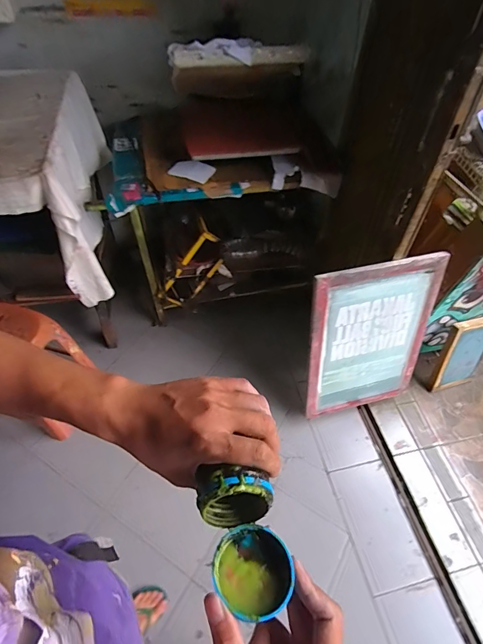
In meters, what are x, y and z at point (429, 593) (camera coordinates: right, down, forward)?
(0.624, 0.899, 1.211)

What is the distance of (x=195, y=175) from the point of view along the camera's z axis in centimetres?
130.0

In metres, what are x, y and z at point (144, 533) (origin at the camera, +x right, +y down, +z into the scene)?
(-0.356, 0.777, 1.339)

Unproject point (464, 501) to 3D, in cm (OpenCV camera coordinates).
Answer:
(84.4, 67.8, 138.2)

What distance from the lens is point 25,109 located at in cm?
121.4

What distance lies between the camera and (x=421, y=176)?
3.251 feet

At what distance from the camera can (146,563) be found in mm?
1279

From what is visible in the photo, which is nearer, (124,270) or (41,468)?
(41,468)

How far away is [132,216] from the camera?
133.5cm

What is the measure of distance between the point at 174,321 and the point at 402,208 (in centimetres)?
116.4

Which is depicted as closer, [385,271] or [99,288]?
[385,271]

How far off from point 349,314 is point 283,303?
53.4 centimetres

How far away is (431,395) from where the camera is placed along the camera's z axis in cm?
166.1

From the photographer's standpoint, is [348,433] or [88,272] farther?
[348,433]

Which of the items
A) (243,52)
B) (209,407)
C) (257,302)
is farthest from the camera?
(257,302)

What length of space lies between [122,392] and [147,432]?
4.2cm

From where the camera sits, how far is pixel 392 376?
1.501 metres

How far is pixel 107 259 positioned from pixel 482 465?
6.758ft

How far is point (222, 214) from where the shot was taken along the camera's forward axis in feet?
5.430

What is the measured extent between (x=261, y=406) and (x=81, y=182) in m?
1.278

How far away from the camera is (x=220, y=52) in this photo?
106.7 centimetres

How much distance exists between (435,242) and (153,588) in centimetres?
151.2

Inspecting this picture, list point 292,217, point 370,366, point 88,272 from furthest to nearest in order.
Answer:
point 292,217
point 370,366
point 88,272
